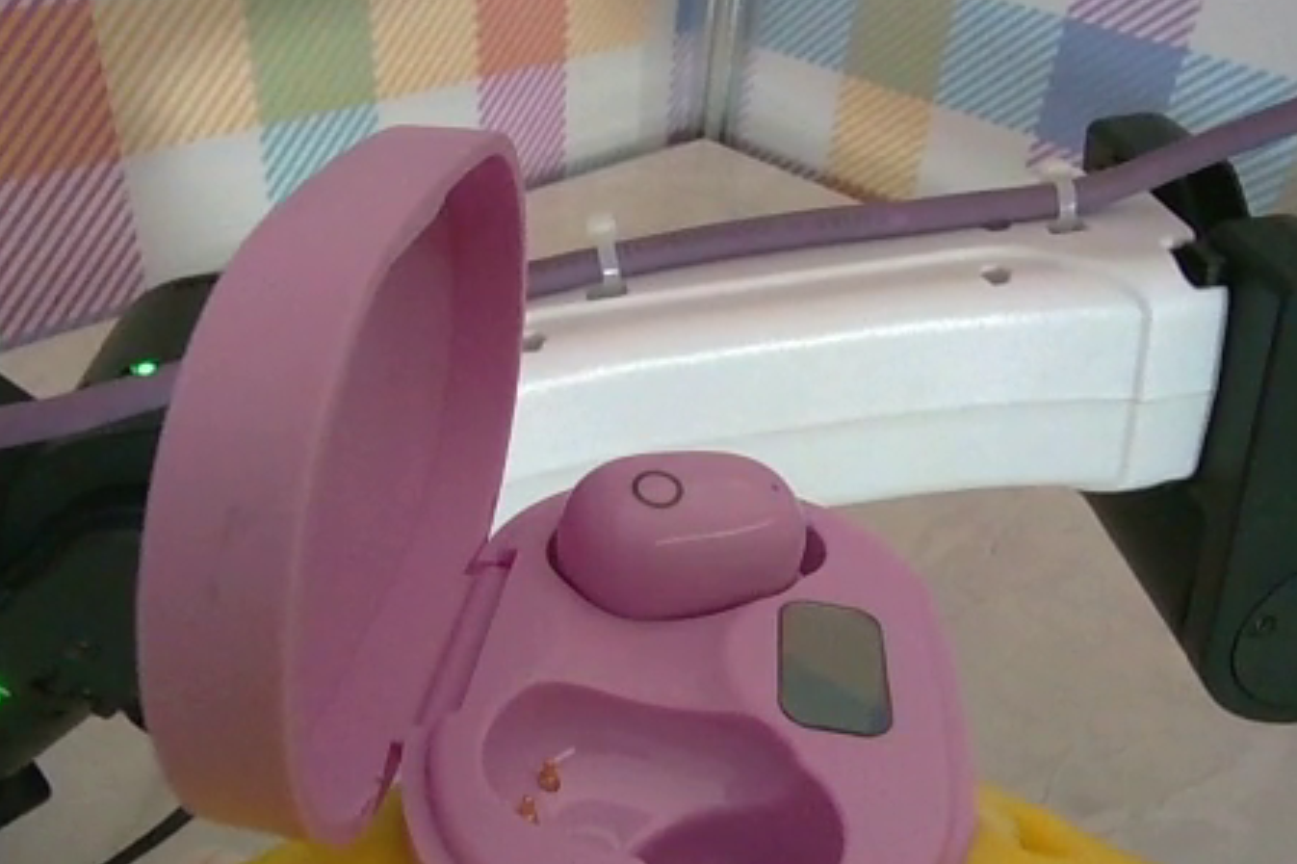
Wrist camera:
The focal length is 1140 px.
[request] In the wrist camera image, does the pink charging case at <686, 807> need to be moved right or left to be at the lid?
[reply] Left
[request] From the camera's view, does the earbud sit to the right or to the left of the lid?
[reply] Right
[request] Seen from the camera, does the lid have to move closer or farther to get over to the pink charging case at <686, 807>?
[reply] Farther
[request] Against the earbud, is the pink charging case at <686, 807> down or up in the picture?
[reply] Down
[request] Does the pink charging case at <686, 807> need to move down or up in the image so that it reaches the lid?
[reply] Up
